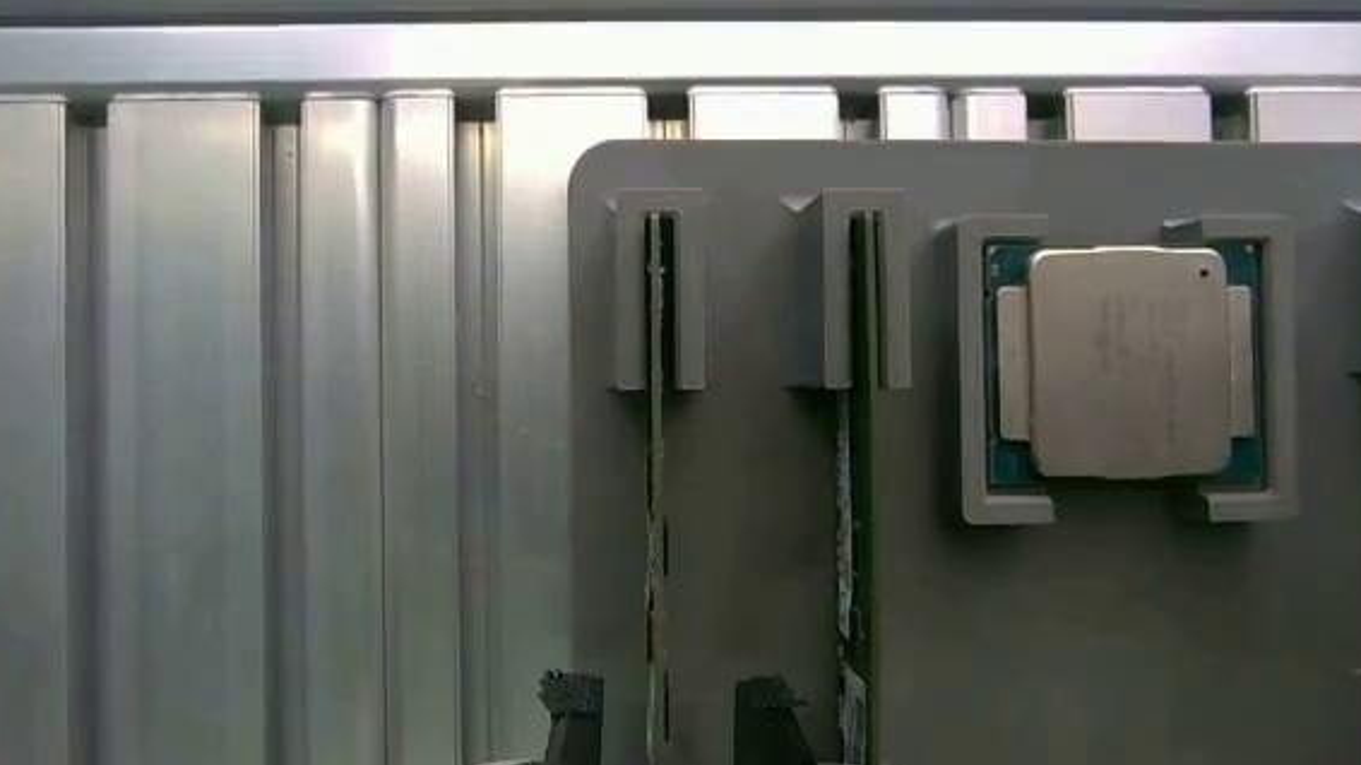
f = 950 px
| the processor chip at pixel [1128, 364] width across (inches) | 1.5 |
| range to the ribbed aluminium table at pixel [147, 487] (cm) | 19.0 |
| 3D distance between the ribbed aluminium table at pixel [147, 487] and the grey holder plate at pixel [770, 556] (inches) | 4.9 |
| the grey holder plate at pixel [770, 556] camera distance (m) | 0.185 |
